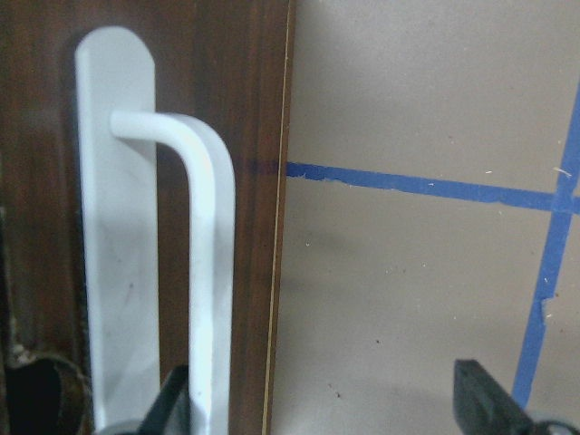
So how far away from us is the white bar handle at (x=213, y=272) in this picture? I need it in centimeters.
11.2 centimetres
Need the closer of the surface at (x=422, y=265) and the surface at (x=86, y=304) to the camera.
The surface at (x=86, y=304)
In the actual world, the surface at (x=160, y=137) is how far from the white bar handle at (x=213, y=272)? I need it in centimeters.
3.8 centimetres
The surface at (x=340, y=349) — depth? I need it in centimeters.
28.4 centimetres
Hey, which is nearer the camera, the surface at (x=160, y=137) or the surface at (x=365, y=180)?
The surface at (x=160, y=137)
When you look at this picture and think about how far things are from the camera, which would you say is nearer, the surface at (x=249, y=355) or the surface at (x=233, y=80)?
The surface at (x=233, y=80)
